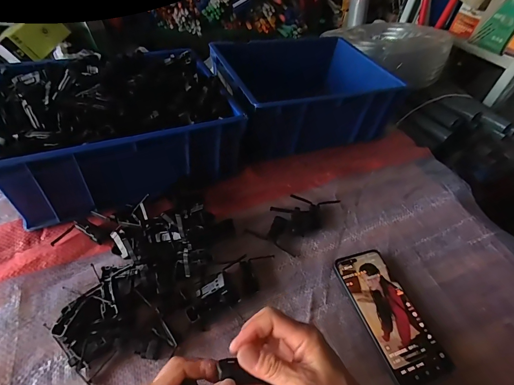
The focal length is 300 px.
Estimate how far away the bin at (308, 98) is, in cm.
64.8
